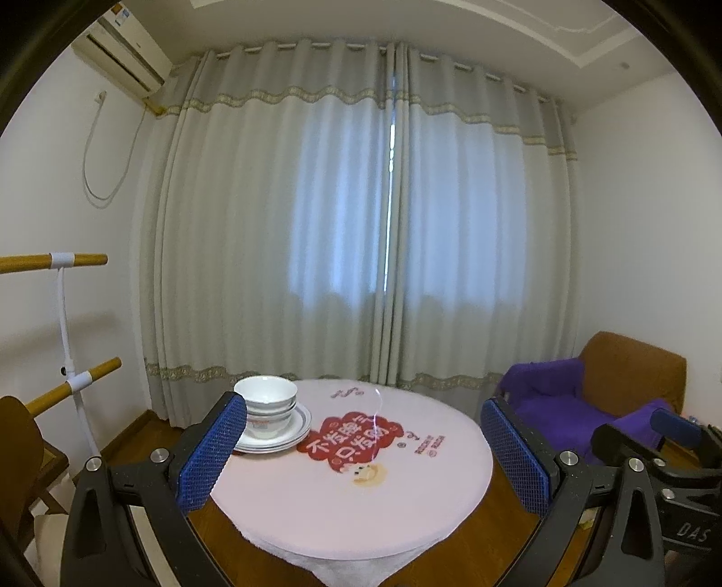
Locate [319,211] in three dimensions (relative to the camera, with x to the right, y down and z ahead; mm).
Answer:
(-169, -539, 1306)

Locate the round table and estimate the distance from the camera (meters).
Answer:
[384,510], 0.323 meters

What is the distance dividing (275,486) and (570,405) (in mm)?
1639

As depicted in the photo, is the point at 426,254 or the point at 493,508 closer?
the point at 493,508

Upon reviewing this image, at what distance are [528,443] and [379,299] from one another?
1318 millimetres

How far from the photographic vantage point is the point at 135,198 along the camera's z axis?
1.133 meters

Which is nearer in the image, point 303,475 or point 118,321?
point 303,475

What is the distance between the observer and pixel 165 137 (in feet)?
3.511

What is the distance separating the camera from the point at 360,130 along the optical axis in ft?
4.029

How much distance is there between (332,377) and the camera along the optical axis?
146.6 cm

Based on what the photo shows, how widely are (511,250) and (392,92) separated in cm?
112.6

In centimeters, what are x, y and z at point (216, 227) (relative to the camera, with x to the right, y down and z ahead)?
(-69.7, -47.7, 126.0)

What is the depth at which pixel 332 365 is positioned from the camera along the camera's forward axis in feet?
4.766

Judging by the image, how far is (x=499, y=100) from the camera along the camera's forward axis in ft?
3.986

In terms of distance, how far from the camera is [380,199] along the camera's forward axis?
4.308 feet

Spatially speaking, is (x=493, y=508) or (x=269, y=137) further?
(x=269, y=137)

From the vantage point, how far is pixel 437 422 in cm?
57.8

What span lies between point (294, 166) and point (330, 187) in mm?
217
